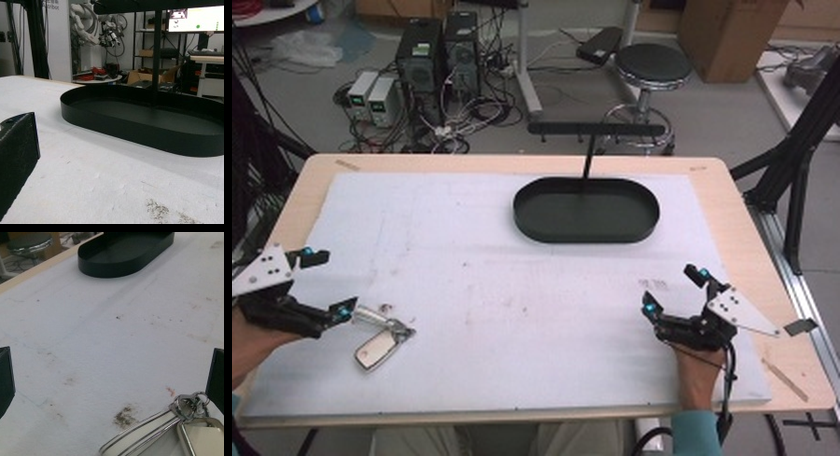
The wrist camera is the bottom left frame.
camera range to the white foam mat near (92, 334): 11 in.
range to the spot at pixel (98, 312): 13 in.
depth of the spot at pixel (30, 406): 8 in.
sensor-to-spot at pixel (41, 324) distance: 12 in.
